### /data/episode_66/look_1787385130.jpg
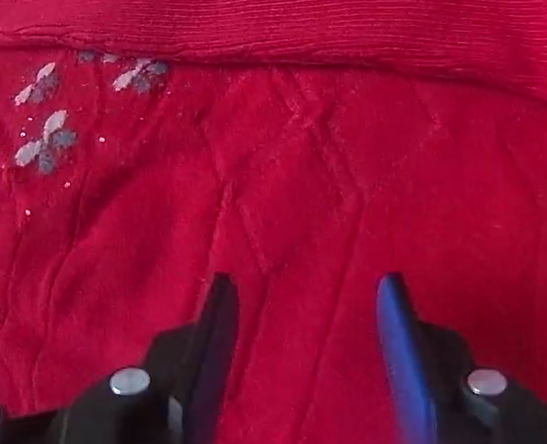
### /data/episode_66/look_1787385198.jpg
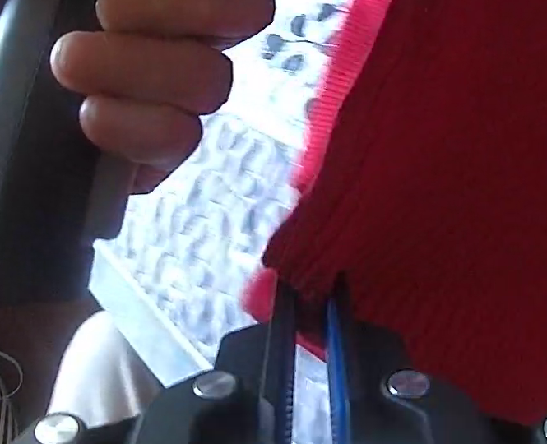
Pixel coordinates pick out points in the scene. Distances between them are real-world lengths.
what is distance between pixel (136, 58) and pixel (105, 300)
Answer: Best guess: 36.9 cm.
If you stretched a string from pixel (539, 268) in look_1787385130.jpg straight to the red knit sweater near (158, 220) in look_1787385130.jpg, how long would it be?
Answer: It's about 13.2 cm.
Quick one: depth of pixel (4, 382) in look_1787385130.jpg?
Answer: The depth is 17.8 cm.
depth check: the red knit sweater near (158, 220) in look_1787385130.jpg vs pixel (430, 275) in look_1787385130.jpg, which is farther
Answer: Looks like the red knit sweater near (158, 220) in look_1787385130.jpg.
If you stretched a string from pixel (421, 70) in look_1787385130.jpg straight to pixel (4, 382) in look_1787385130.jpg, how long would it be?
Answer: That's roughly 20.1 cm.
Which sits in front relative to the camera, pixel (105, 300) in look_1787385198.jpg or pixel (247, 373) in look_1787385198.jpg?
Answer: The closer one is pixel (247, 373) in look_1787385198.jpg.
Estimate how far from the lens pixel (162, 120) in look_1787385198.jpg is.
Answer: 11.2 cm, roughly.
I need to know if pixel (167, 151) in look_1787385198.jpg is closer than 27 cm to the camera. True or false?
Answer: true
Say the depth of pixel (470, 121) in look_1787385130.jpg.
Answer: 16.3 cm, roughly.
